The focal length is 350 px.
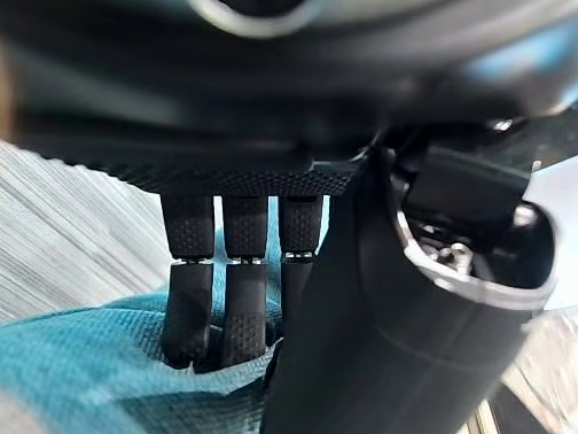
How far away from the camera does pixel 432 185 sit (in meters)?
0.062

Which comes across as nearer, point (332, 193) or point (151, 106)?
point (151, 106)

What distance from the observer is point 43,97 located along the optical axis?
5.7 centimetres

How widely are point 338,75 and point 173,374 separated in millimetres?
86

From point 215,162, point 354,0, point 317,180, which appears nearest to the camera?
point 354,0

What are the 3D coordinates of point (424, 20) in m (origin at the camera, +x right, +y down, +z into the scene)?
(0.018, -0.026, 0.047)

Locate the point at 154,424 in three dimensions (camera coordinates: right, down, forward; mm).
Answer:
(-33, 50, 83)

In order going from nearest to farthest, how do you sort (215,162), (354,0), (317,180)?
1. (354,0)
2. (215,162)
3. (317,180)

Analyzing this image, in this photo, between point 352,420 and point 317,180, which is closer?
point 352,420

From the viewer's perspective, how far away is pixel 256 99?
0.055 m

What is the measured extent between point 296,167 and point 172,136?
2.3 centimetres

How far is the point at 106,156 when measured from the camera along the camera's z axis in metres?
0.067

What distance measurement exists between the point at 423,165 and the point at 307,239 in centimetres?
7.8

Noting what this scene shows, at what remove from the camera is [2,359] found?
0.282 feet

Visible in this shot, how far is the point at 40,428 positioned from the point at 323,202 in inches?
4.19

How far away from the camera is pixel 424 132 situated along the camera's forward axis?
0.062 m

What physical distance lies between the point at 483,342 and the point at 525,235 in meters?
0.022

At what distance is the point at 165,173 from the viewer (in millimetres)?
86

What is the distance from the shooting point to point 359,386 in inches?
2.38

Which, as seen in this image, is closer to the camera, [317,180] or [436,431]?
[436,431]

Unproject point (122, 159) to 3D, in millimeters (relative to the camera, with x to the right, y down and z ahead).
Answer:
(-32, -11, 67)

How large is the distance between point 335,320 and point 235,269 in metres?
0.077

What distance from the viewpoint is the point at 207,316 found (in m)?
0.117
